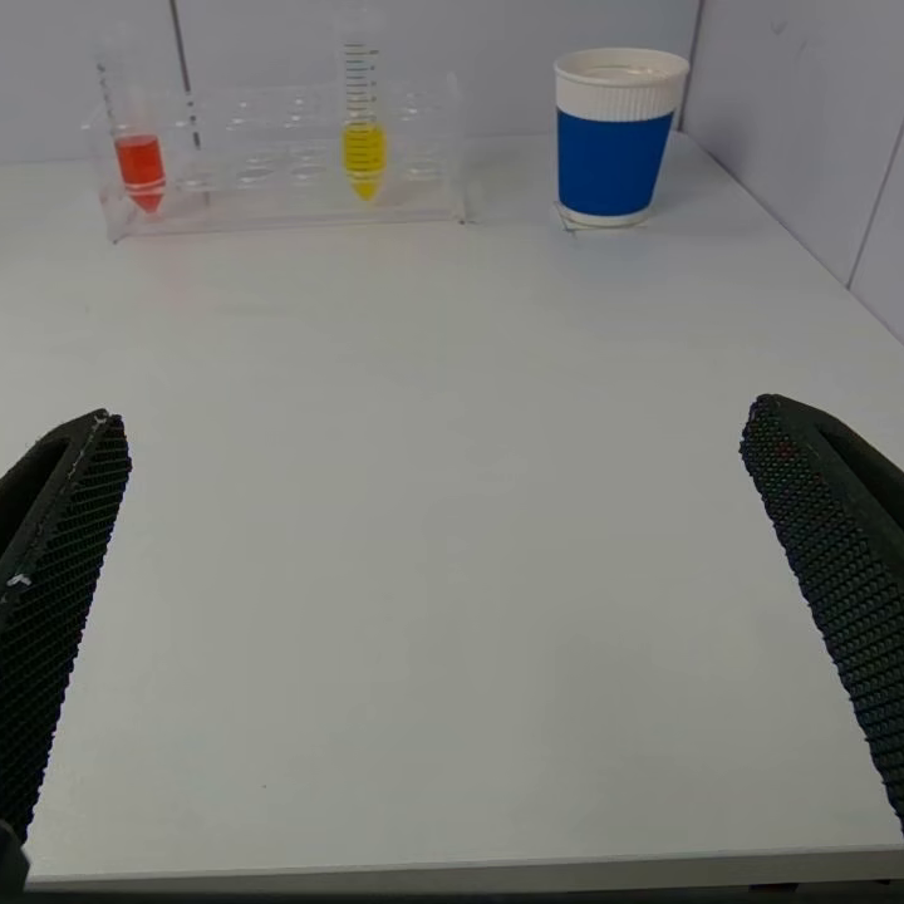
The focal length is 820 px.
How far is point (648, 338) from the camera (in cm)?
41.5
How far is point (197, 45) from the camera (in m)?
0.626
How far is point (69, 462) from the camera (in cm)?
10.6
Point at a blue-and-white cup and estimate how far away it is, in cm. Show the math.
Pixel: (620, 83)
Edges: (558, 137), (667, 137)
Size in the image = 667 - 558 = 109 px
True size ≈ 6.4 cm
Depth = focal length · true size / size in the image = 820 · 6.4 / 109 = 48.1 cm
